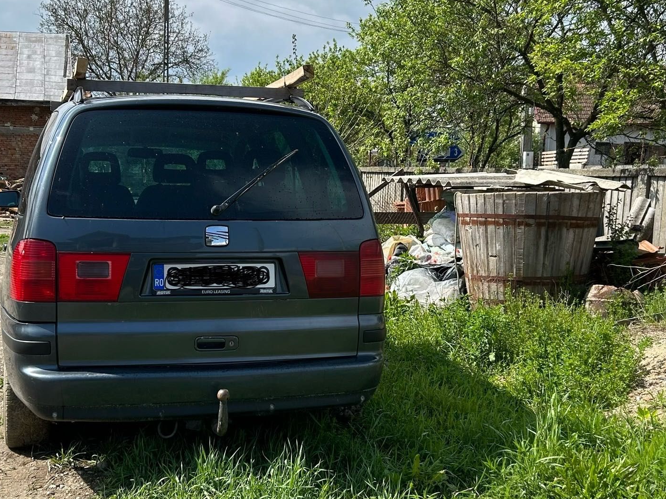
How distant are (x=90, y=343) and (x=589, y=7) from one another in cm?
1267

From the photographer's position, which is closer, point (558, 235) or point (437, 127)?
point (558, 235)

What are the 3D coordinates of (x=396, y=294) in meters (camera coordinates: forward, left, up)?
(7.17, -0.59, -0.42)

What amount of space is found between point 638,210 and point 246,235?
7.01 metres

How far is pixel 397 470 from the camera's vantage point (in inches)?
137

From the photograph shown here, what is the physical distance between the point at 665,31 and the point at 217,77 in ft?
119

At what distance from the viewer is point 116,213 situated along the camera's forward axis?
124 inches

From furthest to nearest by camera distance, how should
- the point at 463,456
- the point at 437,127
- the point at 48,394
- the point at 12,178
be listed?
the point at 12,178
the point at 437,127
the point at 463,456
the point at 48,394

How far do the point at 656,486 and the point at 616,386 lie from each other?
149 centimetres

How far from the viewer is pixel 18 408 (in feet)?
11.8

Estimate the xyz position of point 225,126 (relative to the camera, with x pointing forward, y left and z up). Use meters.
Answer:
(3.53, 0.51, 0.58)

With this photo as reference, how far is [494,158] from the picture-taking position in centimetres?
2682

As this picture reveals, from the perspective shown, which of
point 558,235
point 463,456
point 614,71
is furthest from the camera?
point 614,71

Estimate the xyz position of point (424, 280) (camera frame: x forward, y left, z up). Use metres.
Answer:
(7.47, -0.88, -0.31)

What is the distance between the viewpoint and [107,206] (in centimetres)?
316

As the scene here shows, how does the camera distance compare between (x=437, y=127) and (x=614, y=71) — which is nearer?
(x=614, y=71)

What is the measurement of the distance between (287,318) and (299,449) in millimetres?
645

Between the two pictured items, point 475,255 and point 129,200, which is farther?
point 475,255

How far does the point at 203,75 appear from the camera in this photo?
43.4 metres

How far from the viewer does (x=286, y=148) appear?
3.57 meters

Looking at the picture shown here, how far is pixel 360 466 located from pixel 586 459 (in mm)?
1011

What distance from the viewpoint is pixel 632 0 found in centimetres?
1247

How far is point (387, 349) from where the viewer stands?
5.49 metres
